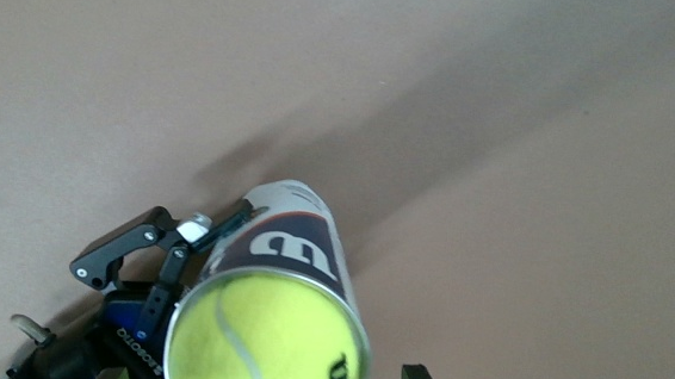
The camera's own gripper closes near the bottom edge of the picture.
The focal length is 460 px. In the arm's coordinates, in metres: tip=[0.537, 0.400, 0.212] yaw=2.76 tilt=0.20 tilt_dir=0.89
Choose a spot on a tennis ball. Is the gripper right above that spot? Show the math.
Tennis ball: pixel (262, 355)
Spot straight below the gripper: (265, 373)
Gap right in the picture ≈ -0.001 m
Gap up in the picture ≈ 0.010 m
Picture right, in the arm's axes = (cos(yaw), sin(yaw)) = (cos(2.76), sin(2.76)) = (-0.928, 0.372)
Picture up, in the arm's axes = (-sin(yaw), cos(yaw)) = (-0.372, -0.928)
Move = gap right * picture right + gap up * picture up = -0.001 * (-0.928, 0.372) + 0.010 * (-0.372, -0.928) = (-0.003, -0.010) m
Goal = tip + move = (0.537, 0.400) + (-0.003, -0.010) = (0.534, 0.390) m
Distance to move = sqrt((-0.003)^2 + (-0.010)^2) = 0.010 m
Lined up (within 0.02 m)? 0.010 < 0.02, so yes
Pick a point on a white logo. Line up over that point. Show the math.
White logo: pixel (291, 246)
Spot straight below the gripper: (265, 373)
Gap right in the picture ≈ 0.008 m
Gap up in the picture ≈ 0.032 m
Picture right, in the arm's axes = (cos(yaw), sin(yaw)) = (cos(2.76), sin(2.76)) = (-0.928, 0.372)
Picture up, in the arm's axes = (-sin(yaw), cos(yaw)) = (-0.372, -0.928)
Move = gap right * picture right + gap up * picture up = 0.008 * (-0.928, 0.372) + 0.032 * (-0.372, -0.928) = (-0.019, -0.027) m
Goal = tip + move = (0.537, 0.400) + (-0.019, -0.027) = (0.518, 0.373) m
Distance to move = sqrt((-0.019)^2 + (-0.027)^2) = 0.033 m
Lined up before the move (within 0.02 m)? 0.033 >= 0.02, so no
